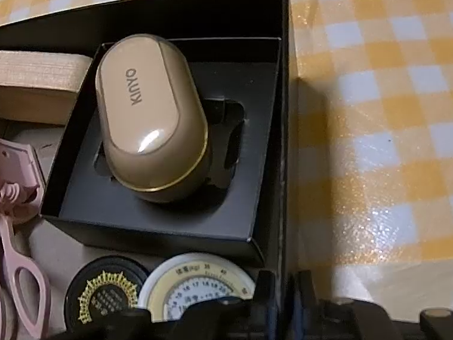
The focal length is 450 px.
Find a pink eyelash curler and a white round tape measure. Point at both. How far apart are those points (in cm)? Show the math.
Pink eyelash curler: pixel (6, 233), depth ≈ 19.4 cm
White round tape measure: pixel (197, 284), depth ≈ 16.7 cm
Gap across the image ≈ 11.0 cm
Depth gap = 19.4 − 16.7 = 2.7 cm
Distance = √(gap across the image² + depth gap²) = √(11.0² + 2.7²) = 11.3 cm
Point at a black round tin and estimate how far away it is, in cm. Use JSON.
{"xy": [104, 294], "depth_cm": 17.8}
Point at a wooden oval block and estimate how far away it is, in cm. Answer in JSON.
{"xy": [30, 87], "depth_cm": 20.5}
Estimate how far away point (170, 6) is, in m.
0.19
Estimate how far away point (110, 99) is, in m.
0.16
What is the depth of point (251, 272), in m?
0.18
